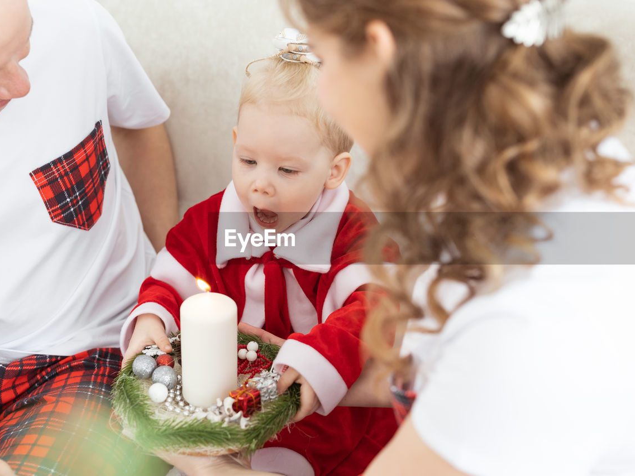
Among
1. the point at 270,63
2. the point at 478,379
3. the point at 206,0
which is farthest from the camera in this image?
the point at 206,0

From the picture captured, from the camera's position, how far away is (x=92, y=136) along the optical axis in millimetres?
1246

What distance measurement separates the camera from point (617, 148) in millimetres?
685

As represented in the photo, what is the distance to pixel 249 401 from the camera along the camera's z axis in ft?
2.73

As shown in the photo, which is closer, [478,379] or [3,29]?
[478,379]

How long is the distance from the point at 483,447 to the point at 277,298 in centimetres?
63

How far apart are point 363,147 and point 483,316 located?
24 centimetres

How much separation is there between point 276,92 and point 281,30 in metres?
0.31

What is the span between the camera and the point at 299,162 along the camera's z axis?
107cm

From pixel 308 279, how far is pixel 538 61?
2.20 feet

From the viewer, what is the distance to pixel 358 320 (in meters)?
1.04

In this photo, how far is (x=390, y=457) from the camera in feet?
2.13

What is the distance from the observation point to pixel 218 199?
123 cm

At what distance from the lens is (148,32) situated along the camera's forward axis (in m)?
1.45

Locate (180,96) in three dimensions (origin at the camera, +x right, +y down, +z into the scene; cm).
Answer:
(-35, -36, 149)

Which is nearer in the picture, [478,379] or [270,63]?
[478,379]

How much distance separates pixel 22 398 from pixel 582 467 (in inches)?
40.1

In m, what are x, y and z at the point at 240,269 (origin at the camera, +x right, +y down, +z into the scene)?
(-0.15, 0.06, 1.17)

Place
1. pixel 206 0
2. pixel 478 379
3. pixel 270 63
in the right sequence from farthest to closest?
pixel 206 0
pixel 270 63
pixel 478 379

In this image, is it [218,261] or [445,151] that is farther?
[218,261]

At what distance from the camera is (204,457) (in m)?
0.97

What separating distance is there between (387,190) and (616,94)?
0.26 metres

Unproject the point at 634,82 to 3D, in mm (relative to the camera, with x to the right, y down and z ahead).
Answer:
(572, -281, 1058)
